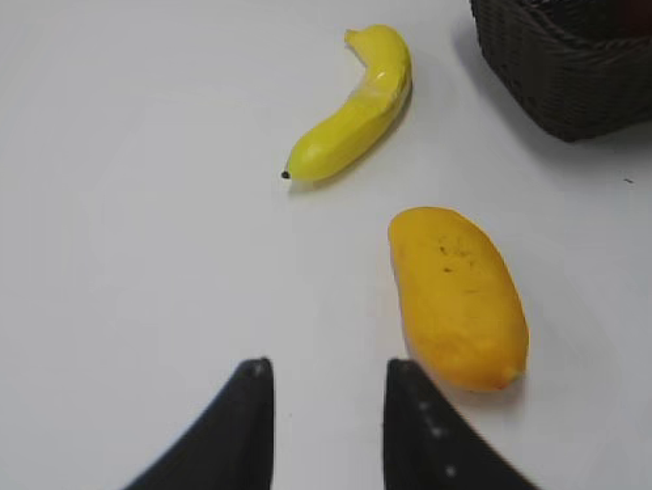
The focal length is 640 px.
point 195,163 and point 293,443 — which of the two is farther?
point 195,163

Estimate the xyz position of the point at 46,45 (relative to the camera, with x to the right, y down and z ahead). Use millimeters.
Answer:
(-234, -167, 536)

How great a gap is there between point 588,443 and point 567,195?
0.163 meters

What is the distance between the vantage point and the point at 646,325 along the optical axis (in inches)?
14.35

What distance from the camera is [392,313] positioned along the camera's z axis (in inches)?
14.62

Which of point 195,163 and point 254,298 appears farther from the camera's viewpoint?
point 195,163

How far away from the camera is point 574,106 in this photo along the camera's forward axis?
41.3 centimetres

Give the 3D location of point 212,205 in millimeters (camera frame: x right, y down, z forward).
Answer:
(-75, -26, 422)

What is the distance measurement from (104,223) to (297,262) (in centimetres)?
13.0

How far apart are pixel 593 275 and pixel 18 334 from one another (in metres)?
0.333

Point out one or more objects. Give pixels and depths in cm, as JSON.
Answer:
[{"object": "yellow banana", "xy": [355, 121], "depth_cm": 42.6}, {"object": "orange mango", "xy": [458, 295], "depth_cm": 32.3}, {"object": "basket", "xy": [587, 79], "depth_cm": 38.6}]

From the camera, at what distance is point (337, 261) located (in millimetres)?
393

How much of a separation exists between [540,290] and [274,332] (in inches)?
6.14

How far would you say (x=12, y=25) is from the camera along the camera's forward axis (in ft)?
1.821

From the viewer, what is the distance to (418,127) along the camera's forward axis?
1.523ft

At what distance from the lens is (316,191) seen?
1.404ft

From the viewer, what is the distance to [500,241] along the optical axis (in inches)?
15.70

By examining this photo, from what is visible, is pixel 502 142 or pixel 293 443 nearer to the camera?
pixel 293 443
